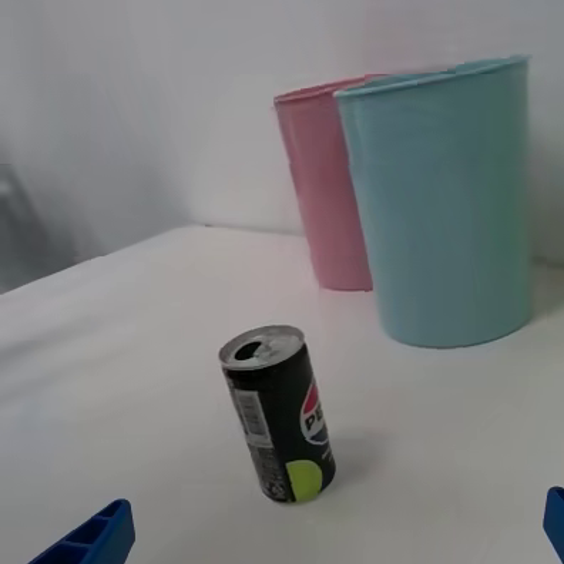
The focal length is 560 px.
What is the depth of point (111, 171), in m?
1.324
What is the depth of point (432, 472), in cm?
36.2
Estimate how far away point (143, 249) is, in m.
1.058
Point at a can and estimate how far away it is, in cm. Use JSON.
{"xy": [271, 383], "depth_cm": 31.7}
